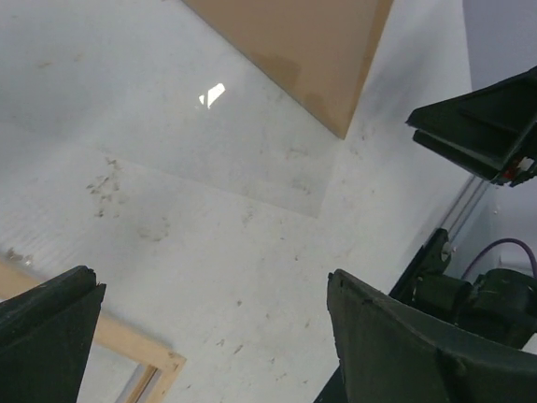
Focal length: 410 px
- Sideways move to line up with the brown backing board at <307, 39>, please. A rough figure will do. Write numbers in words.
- Right by seven centimetres.
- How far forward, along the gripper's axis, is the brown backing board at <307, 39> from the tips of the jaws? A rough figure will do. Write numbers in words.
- Twenty-six centimetres.
